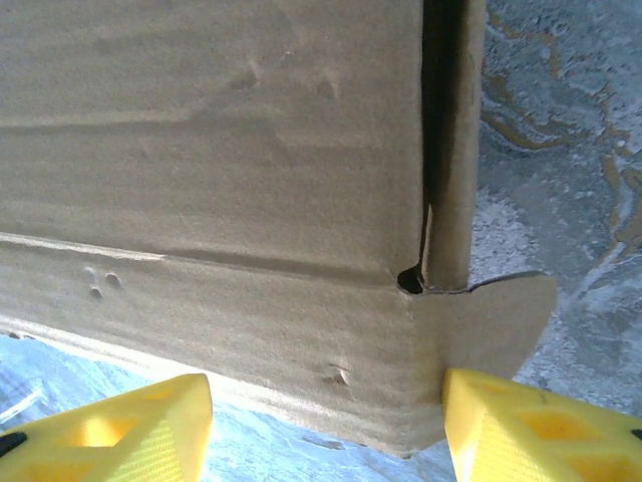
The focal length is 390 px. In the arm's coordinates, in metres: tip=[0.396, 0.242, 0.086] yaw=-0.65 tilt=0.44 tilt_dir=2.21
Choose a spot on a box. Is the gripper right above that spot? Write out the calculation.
Box: pixel (237, 200)
Going straight down, the gripper lands at: (328, 387)
Gap right in the picture ≈ -0.025 m
Gap up in the picture ≈ 0.043 m
Picture right, in the arm's axes = (cos(yaw), sin(yaw)) = (cos(-0.65), sin(-0.65)) = (0.796, -0.605)
Picture up, in the arm's axes = (-sin(yaw), cos(yaw)) = (0.605, 0.796)
Move = gap right × picture right + gap up × picture up = -0.025 × (0.796, -0.605) + 0.043 × (0.605, 0.796) = (0.006, 0.049) m
Goal = tip + move = (0.396, 0.242) + (0.006, 0.049) = (0.402, 0.291) m
Distance to move = √(0.006² + 0.049²) = 0.049 m
Lined up (within 0.02 m)? 0.049 ≥ 0.02, so no
